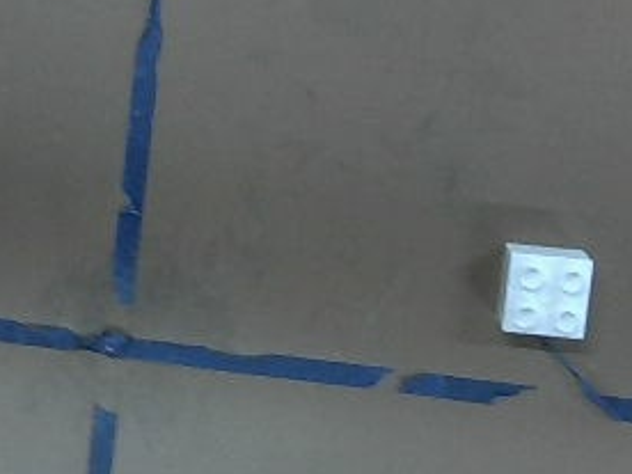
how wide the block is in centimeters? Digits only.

3.3

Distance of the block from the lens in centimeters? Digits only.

40.8

